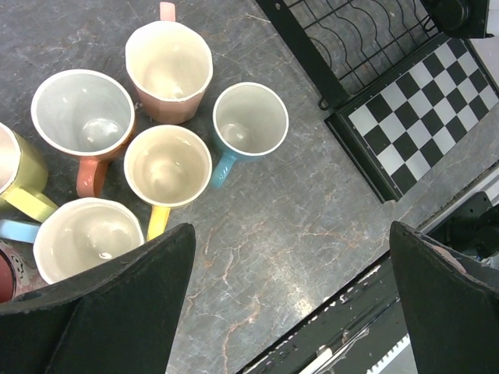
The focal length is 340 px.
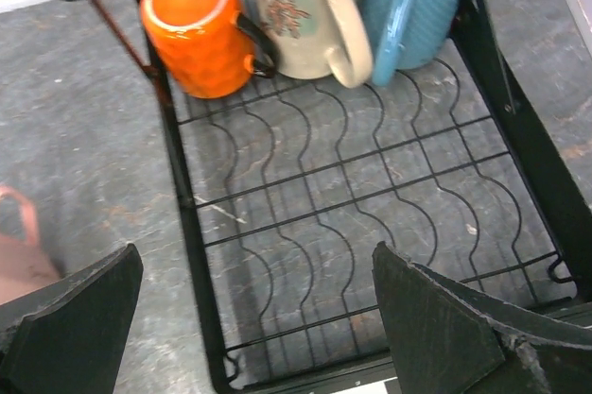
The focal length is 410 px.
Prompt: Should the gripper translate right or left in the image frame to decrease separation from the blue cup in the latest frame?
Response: right

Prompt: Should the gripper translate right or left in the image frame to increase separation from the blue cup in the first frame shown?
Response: right

